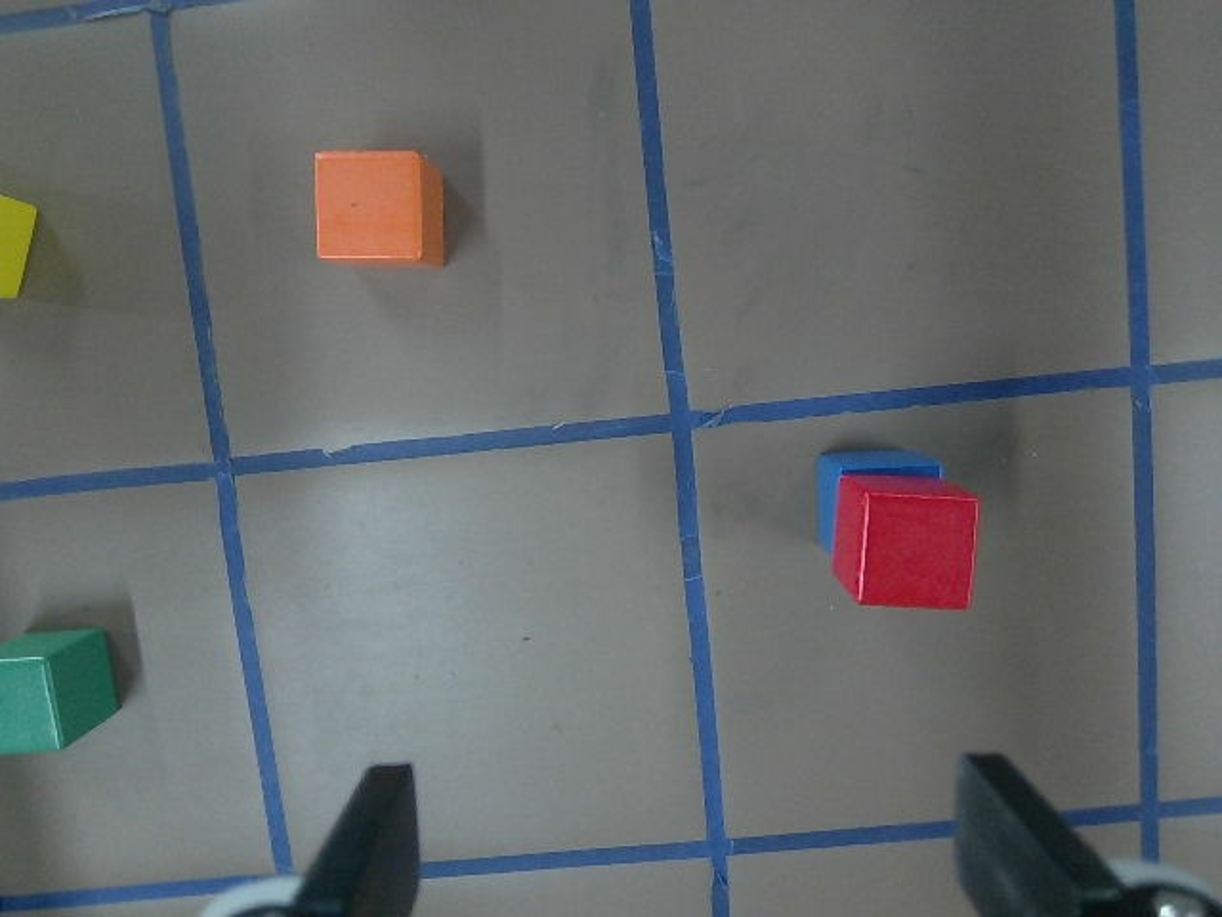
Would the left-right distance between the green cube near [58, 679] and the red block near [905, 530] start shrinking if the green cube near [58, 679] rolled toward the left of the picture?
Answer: No.
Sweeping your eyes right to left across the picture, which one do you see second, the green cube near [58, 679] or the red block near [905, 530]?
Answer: The green cube.
